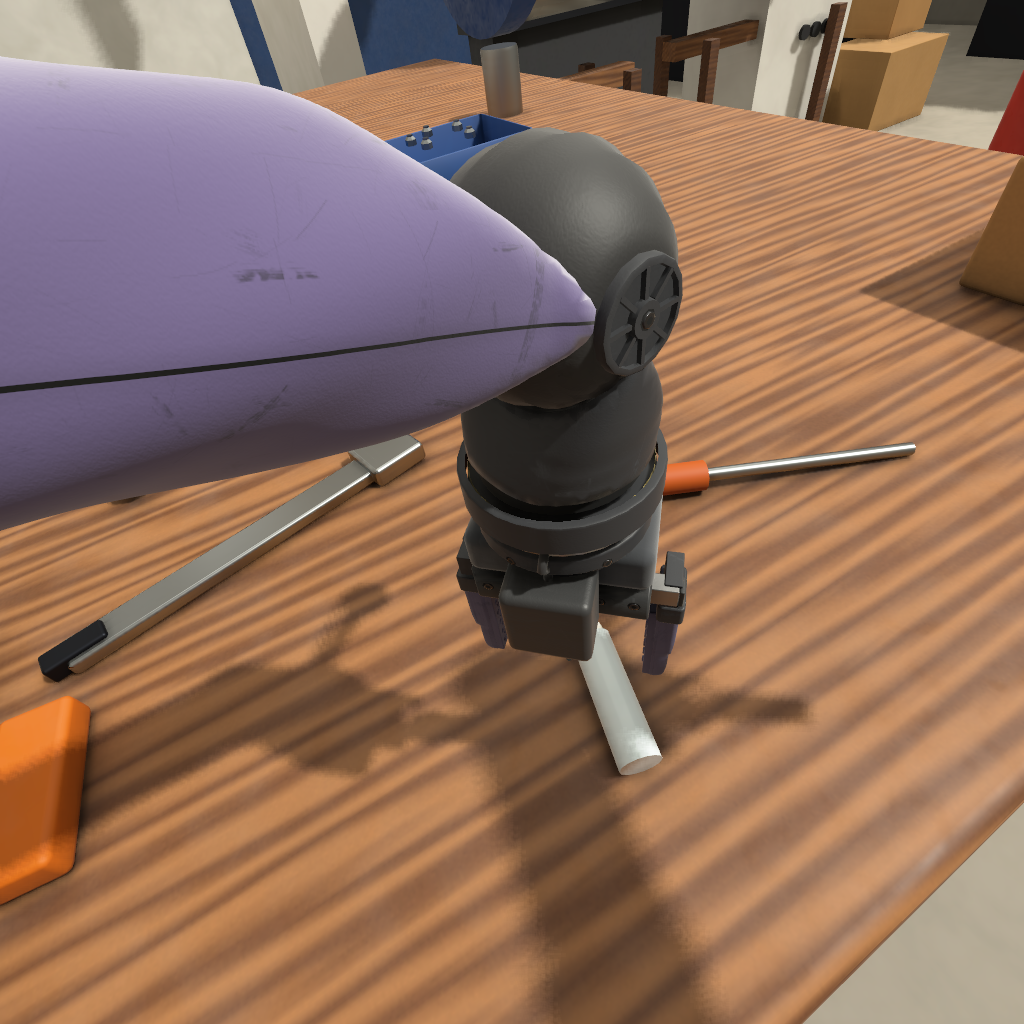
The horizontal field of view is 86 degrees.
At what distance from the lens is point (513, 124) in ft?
3.64

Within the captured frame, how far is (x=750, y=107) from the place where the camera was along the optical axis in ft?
10.76

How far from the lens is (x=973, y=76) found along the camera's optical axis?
412.1 centimetres

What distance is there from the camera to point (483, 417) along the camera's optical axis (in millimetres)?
162

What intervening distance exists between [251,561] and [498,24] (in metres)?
2.75

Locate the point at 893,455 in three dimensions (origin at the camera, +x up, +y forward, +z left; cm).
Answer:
(5.1, 48.7, -34.2)

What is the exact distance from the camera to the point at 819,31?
316.5 centimetres

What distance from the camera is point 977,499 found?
0.45 m

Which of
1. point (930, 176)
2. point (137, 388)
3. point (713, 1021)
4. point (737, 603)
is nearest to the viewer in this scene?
point (137, 388)

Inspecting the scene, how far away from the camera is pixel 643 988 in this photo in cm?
27.4

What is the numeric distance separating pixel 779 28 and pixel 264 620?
4.19m

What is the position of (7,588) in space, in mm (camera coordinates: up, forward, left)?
(-73, 516, 480)

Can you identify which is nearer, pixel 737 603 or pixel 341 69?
pixel 737 603

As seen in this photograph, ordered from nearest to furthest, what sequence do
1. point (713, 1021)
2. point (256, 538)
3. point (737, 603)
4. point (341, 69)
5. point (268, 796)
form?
point (713, 1021) → point (268, 796) → point (737, 603) → point (256, 538) → point (341, 69)

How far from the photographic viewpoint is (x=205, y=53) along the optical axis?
534.6 centimetres

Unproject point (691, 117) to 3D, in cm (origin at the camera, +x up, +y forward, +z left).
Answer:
(94.3, 129.9, -42.9)

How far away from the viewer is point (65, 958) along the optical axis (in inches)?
12.28

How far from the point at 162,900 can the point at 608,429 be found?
39.3 centimetres

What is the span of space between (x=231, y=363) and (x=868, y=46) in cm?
494.6

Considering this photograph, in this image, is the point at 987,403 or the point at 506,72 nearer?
the point at 987,403

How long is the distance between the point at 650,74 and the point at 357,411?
551.8 centimetres

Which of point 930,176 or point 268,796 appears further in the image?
point 930,176

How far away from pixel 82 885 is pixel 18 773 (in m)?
0.09
